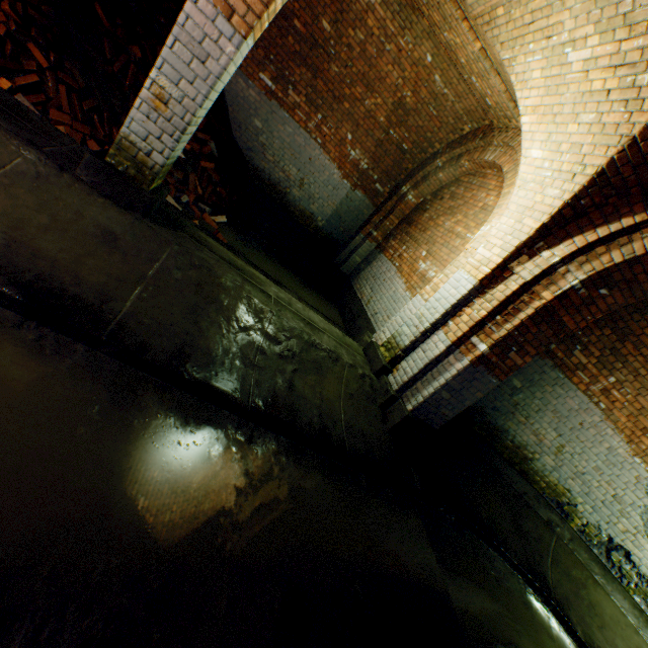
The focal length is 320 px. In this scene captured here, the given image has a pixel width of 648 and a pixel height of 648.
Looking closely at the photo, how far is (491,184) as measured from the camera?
6055 mm

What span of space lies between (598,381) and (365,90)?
6995 millimetres

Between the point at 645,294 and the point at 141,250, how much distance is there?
5232 mm

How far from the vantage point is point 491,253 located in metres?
4.25

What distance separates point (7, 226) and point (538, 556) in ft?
24.7

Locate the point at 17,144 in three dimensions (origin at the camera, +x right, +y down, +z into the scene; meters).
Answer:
(-2.50, -1.47, 2.64)

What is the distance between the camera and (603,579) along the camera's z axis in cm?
519

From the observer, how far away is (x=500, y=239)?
423cm

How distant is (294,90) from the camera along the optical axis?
6926mm

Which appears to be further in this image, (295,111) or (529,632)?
(295,111)

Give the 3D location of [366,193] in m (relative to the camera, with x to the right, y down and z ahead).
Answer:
(1.07, -3.32, 8.27)

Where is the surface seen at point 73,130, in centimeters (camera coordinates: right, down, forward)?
(-325, -252, 421)

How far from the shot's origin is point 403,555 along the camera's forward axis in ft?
10.2

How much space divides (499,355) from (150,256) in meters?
4.07

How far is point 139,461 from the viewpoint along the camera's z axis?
2002 mm

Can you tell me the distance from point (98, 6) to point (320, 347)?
237 inches

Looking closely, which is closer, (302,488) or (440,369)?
(302,488)

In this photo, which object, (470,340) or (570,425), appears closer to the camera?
(470,340)

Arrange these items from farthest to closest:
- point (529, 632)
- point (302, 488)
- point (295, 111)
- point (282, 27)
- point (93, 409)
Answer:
point (295, 111), point (282, 27), point (529, 632), point (302, 488), point (93, 409)

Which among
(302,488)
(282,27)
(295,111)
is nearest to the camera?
(302,488)

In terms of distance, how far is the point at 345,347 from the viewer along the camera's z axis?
15.4 ft

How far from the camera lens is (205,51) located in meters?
2.67

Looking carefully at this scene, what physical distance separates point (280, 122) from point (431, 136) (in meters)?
3.38
